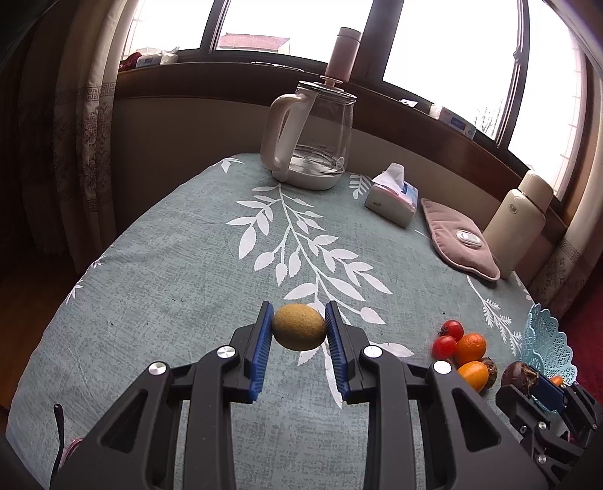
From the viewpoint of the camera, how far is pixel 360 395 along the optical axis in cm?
6.6

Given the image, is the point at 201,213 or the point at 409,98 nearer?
the point at 201,213

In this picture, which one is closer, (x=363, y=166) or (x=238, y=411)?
(x=238, y=411)

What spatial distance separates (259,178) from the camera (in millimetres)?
385

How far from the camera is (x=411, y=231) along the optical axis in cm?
39.4

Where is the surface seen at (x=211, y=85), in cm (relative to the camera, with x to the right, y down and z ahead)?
(-24.3, -45.2, 49.1)

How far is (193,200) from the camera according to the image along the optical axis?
0.278 meters

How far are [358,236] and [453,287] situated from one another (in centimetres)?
17.0

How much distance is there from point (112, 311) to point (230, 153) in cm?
55.9

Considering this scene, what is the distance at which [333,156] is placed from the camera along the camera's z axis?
0.410 meters

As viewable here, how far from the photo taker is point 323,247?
0.943 feet

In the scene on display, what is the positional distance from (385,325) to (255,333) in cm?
17.0

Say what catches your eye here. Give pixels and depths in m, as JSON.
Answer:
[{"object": "tablecloth", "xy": [181, 264], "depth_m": 0.205}, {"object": "small yellow-green fruit", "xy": [299, 327], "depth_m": 0.110}]

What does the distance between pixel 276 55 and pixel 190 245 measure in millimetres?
663

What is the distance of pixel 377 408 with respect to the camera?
5.4 centimetres

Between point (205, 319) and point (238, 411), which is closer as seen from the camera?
point (238, 411)

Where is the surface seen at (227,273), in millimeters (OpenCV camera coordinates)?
(-69, 24, 215)

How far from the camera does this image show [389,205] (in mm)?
391
